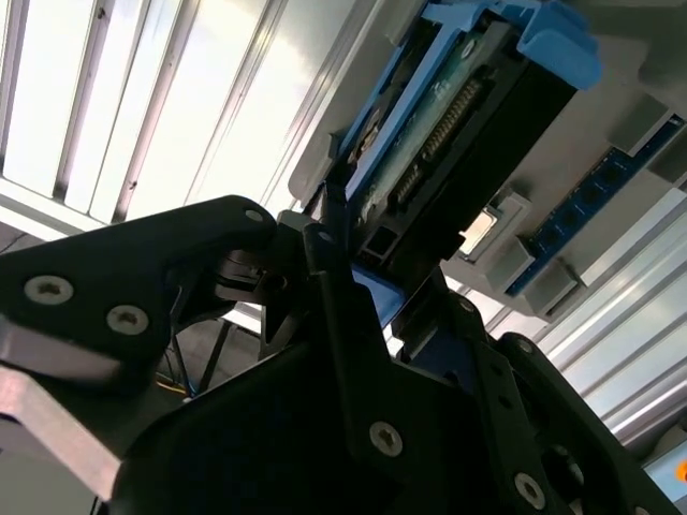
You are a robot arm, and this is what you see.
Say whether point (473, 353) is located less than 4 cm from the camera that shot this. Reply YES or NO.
NO

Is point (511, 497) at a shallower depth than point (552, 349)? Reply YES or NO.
YES

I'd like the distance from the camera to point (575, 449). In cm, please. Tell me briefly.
Roughly 9.2 cm from the viewpoint.

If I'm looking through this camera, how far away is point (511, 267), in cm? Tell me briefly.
Roughly 27.4 cm.

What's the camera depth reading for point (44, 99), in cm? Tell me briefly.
Around 25.2 cm.

